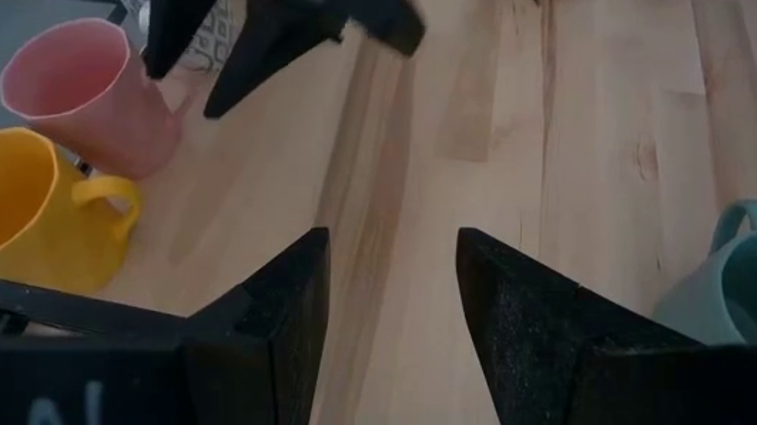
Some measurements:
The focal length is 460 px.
<question>If this photo were rotated 180 degrees, which would then sit nearer the top edge, the pink mug or the handle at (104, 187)?</question>
<answer>the handle</answer>
<question>Where should a robot be, left or right of the handle, to pull it away from the side edge of the picture it's nearest?</question>
<answer>right</answer>
<question>With 12 o'clock as straight ahead, which is closer to the direction of the handle for a viewer at the camera looking where it looks: 3 o'clock or 9 o'clock?</question>
<answer>9 o'clock</answer>
<question>Trimming one side off the image so that the pink mug stays in, which side goes, the left or right?</question>
<answer>right</answer>
